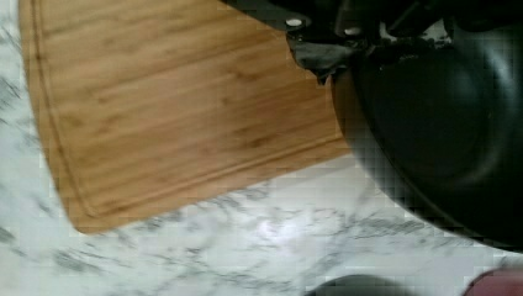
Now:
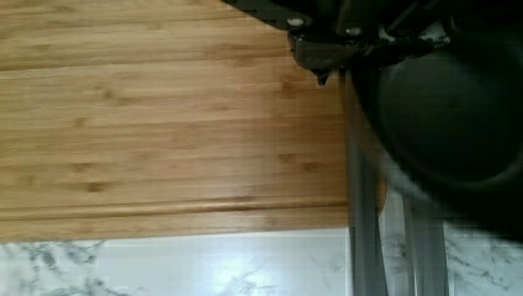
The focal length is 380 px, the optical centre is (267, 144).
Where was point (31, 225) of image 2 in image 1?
[218, 183]
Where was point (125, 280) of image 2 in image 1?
[296, 203]
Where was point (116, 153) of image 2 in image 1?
[261, 115]
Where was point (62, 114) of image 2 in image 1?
[208, 97]
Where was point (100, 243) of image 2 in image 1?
[268, 183]
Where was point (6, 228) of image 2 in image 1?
[199, 191]
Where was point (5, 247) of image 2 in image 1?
[198, 206]
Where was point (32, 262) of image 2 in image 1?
[223, 210]
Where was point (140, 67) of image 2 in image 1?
[254, 46]
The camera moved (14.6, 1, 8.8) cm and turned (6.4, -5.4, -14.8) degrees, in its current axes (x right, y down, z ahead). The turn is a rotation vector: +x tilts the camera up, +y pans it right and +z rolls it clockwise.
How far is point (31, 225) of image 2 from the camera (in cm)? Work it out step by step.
Match in image 1: (218, 183)
Lens distortion: small
Corrected for the turn = (218, 183) rotated by (-6.4, 5.4, 14.8) degrees = (239, 216)
Disparity in x = 239 − 31 = 208 px
Pixels from centre = 239 − 267 = -28 px
Depth = (focal length × move right − pixels from centre × move ahead) ÷ disparity = (380 × 14.6 − (-28) × 8.8) ÷ 208 = (5548 − (-246.4)) ÷ 208 = 5794.4 ÷ 208 = 27.9 cm
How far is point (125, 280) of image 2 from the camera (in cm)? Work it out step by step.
Match in image 1: (296, 203)
Lens distortion: small
Corrected for the turn = (296, 203) rotated by (-6.4, 5.4, 14.8) degrees = (311, 258)
Disparity in x = 311 − 125 = 186 px
Pixels from centre = 311 − 267 = 44 px
Depth = (focal length × move right − pixels from centre × move ahead) ÷ disparity = (380 × 14.6 − 44 × 8.8) ÷ 186 = (5548 − 387.2) ÷ 186 = 5160.8 ÷ 186 = 27.7 cm
